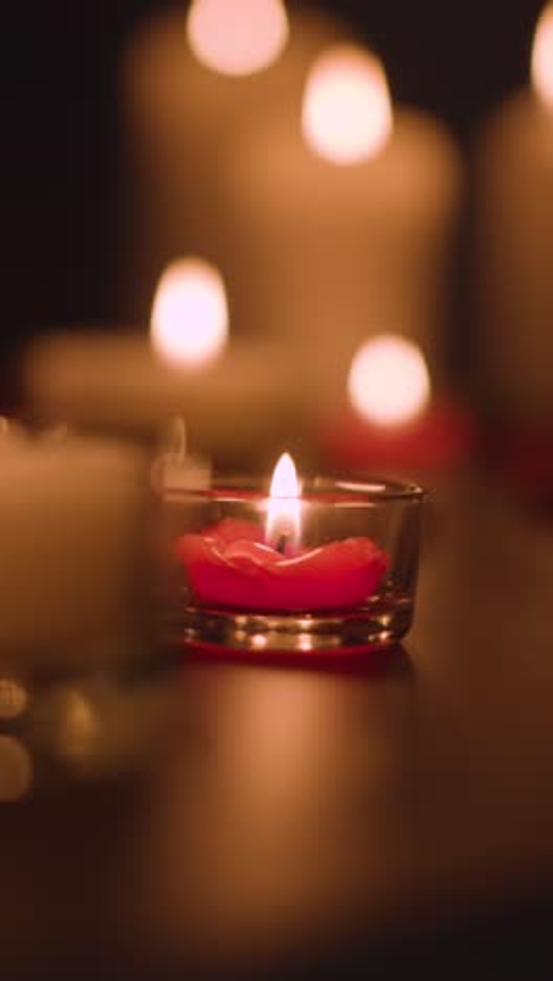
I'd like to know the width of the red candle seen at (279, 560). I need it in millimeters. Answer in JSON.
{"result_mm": 42}
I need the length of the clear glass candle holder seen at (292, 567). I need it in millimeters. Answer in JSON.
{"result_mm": 50}
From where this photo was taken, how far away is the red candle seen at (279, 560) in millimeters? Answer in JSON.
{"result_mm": 479}
